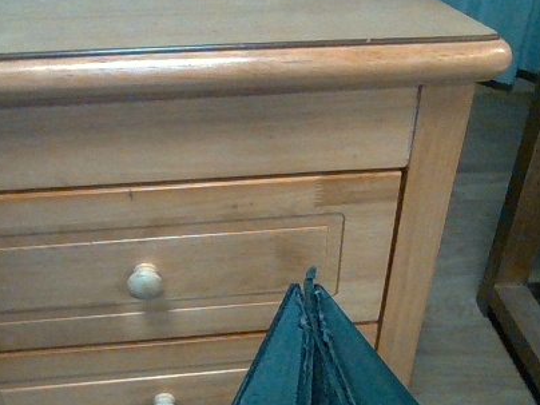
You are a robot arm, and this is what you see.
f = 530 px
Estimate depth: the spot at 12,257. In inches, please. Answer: 14.4 in
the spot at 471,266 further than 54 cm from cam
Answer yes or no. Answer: yes
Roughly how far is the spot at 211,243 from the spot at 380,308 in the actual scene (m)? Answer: 0.157 m
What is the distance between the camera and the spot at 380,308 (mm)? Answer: 445 mm
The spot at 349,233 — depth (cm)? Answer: 39.5 cm
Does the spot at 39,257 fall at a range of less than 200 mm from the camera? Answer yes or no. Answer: no
